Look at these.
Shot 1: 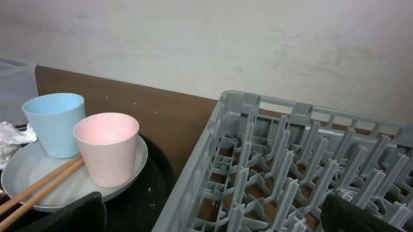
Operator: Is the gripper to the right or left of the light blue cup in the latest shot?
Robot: right
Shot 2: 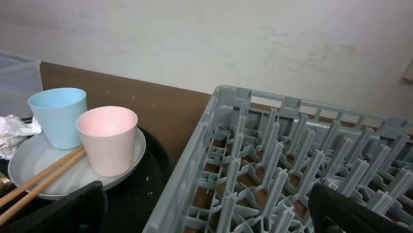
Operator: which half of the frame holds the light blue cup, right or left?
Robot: left
